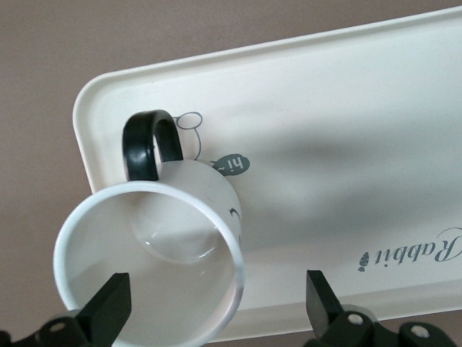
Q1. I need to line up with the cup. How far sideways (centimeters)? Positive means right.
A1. -4.8

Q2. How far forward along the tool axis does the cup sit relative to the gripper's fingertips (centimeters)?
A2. 7.1

